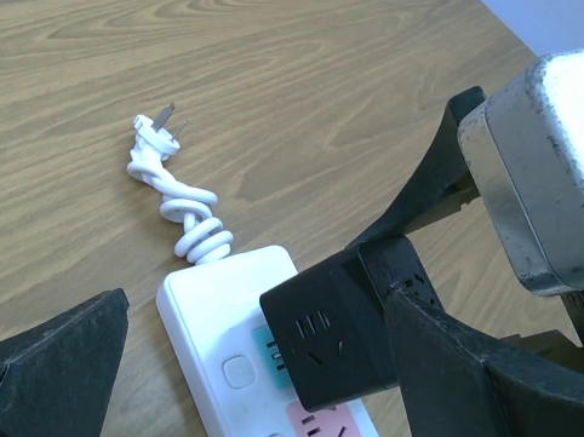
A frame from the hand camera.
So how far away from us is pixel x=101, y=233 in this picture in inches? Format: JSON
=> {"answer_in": 10.6}
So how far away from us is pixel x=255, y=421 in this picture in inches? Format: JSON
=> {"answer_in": 8.7}
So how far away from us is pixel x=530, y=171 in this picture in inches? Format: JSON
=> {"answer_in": 3.5}
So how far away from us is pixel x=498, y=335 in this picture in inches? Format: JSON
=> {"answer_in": 14.2}
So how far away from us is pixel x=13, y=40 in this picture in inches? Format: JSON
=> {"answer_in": 12.4}
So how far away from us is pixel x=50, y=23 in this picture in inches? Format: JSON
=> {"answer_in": 13.2}
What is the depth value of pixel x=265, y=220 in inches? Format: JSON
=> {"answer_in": 12.8}
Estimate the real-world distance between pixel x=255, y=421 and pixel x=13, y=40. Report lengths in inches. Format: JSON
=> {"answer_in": 11.4}
